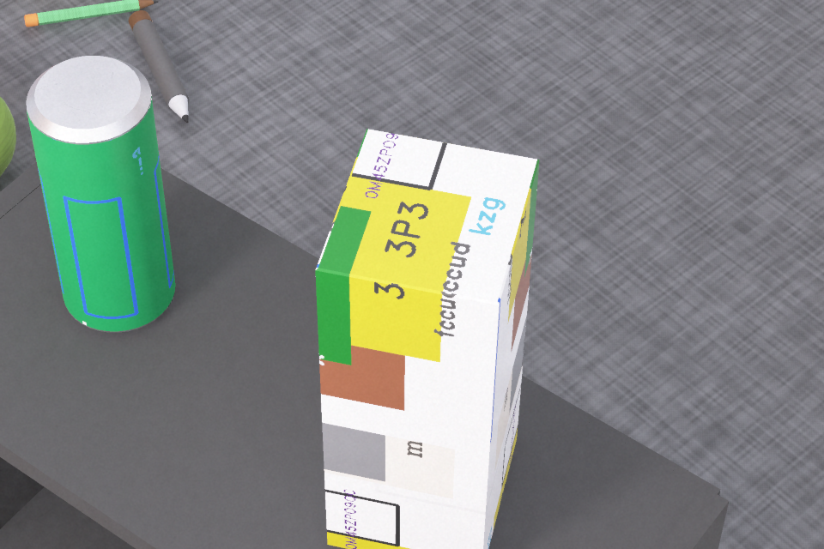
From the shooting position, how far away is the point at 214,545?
2.798 feet

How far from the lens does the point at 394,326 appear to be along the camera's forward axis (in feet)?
2.391

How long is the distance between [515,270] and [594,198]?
0.570 metres

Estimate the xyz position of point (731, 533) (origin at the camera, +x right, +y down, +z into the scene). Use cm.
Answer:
(18.3, 14.8, 113.3)

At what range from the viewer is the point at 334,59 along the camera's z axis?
138.8 centimetres

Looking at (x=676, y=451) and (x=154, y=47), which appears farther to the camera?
(x=154, y=47)

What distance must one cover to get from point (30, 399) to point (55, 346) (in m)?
0.032

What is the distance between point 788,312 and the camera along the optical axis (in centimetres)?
124.1

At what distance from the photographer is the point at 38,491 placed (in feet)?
3.716

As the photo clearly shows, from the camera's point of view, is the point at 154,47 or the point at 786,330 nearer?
the point at 786,330

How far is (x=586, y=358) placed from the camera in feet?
3.988

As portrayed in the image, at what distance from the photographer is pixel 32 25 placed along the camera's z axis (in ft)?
4.604

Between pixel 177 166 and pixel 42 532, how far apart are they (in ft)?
0.990

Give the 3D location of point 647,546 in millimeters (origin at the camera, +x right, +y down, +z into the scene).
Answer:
(102, 117, 854)

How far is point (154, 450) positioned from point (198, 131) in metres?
0.489

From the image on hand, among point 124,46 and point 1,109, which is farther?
point 124,46

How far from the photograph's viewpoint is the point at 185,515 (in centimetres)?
86.2
